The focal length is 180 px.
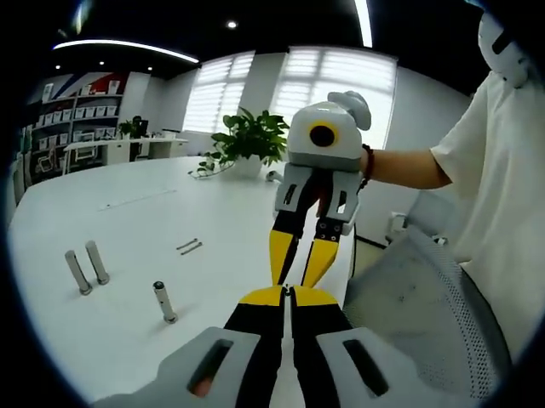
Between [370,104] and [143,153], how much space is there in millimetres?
4570

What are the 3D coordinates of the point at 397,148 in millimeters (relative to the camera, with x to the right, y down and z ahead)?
(1427, -754, 1867)

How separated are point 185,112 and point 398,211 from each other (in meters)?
4.720

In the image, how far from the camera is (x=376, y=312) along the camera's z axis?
0.707 ft

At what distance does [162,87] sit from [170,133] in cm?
253.2

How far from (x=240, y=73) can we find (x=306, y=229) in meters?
3.478

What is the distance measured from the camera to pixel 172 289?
200 mm

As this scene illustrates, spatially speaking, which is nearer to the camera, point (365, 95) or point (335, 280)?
point (335, 280)

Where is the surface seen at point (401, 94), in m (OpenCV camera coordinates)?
(1.539, -1.489, 1.641)

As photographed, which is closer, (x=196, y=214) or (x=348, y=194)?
(x=348, y=194)

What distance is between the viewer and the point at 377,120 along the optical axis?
1928mm

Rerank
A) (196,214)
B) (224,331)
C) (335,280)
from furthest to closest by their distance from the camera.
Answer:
(196,214) → (335,280) → (224,331)

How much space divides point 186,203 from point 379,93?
2558 mm

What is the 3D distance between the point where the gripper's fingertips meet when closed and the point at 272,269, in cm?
2.8

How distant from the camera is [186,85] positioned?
3.264 m

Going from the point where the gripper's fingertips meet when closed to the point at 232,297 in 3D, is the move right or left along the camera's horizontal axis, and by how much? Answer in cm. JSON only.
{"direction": "left", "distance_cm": 7.8}

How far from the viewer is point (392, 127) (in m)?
1.828

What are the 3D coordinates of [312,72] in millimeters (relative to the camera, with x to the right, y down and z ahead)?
(414, -2030, 2120)

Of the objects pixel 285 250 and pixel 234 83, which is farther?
pixel 234 83

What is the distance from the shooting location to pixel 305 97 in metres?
2.261

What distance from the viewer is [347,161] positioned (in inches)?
6.39

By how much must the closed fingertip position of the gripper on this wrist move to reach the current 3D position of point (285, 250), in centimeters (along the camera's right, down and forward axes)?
(-0.2, -2.4, 2.8)

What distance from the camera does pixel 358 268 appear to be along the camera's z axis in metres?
1.704

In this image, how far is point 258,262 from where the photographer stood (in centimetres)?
31.8

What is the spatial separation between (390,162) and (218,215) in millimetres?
409

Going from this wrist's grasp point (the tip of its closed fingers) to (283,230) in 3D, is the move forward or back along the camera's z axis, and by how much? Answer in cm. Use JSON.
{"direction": "forward", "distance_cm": 3.7}

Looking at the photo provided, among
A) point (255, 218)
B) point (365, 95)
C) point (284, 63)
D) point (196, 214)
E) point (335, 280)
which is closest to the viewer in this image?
point (335, 280)
